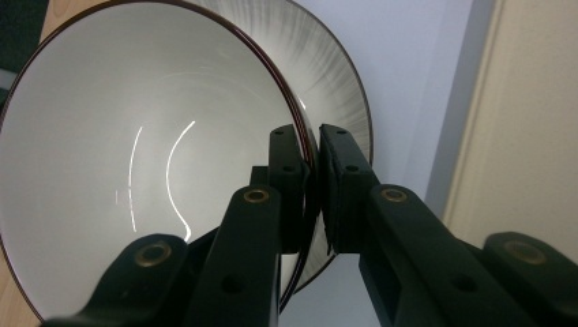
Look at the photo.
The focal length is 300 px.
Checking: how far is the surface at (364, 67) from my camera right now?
17.6 cm

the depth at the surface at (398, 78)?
17.2 cm

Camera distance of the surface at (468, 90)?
16.0 cm

